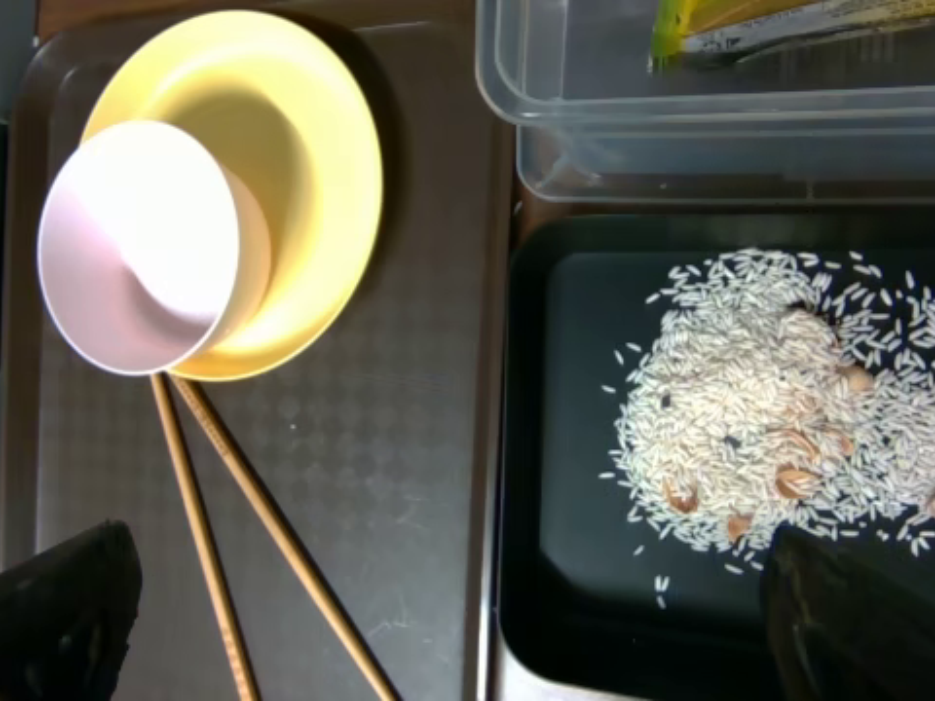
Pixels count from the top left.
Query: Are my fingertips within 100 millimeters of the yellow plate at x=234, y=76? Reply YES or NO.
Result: NO
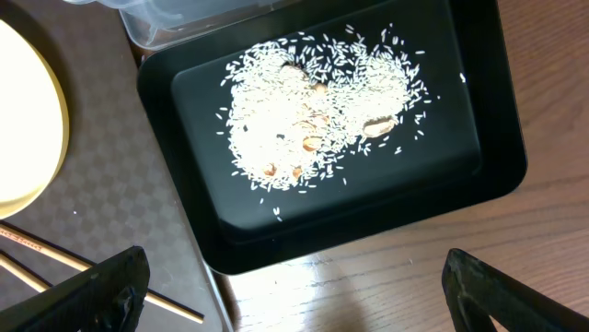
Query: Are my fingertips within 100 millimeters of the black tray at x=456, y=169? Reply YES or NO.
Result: NO
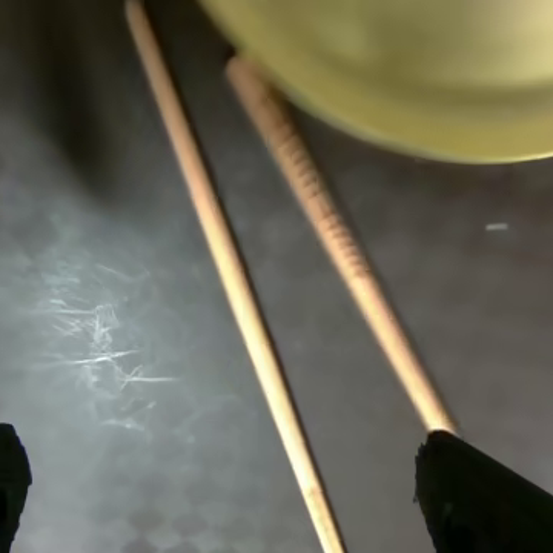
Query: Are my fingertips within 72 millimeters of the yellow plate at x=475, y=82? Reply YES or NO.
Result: NO
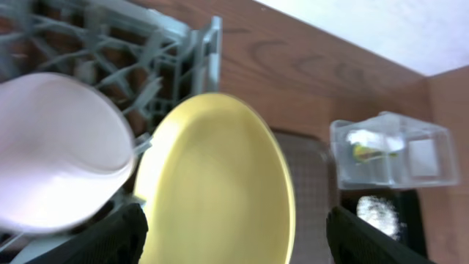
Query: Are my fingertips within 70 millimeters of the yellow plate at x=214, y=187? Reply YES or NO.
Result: NO
